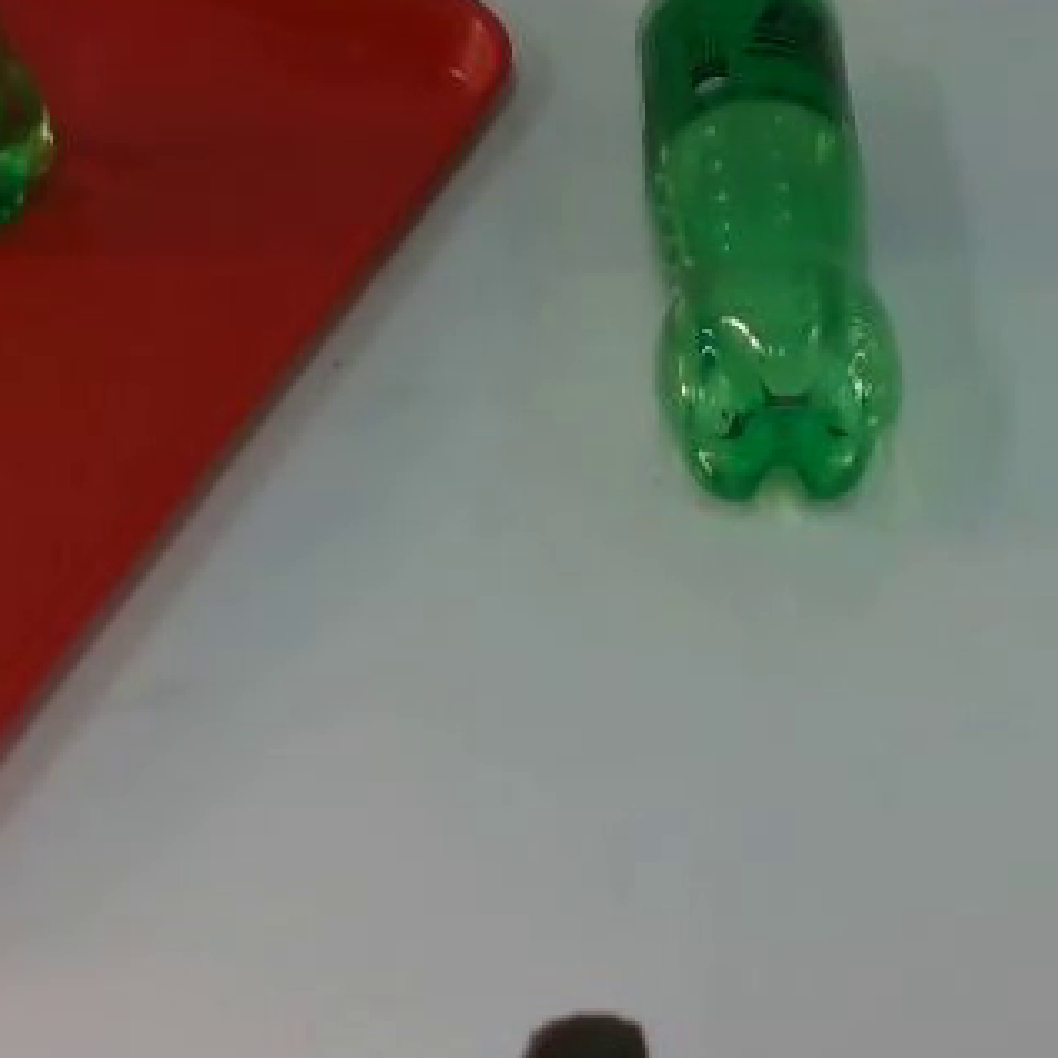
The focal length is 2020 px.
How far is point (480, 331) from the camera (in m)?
0.56
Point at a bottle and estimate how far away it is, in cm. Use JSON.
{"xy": [776, 341], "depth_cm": 47.9}
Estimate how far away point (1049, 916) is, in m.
0.43
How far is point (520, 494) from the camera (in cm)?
52.1
